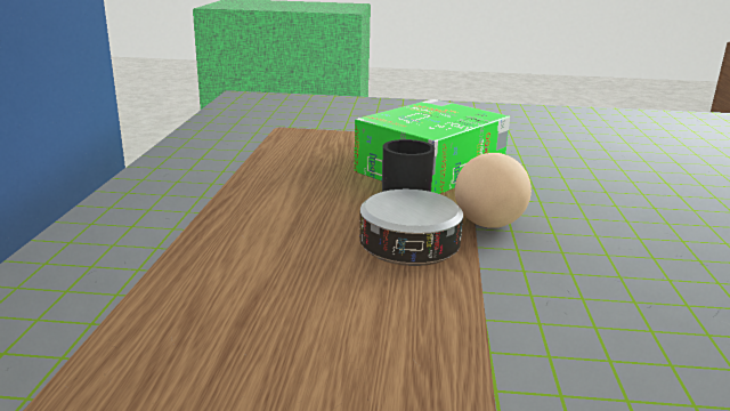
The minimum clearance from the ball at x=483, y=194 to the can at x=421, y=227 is 0.5 inches.
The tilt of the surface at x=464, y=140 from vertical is 0 degrees.
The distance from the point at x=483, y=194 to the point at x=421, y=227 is 3.1 inches.
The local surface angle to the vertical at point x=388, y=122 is 88 degrees.
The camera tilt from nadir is 67 degrees.
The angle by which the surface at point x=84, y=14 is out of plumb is 0 degrees.
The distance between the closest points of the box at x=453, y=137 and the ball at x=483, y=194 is 1.7 inches.
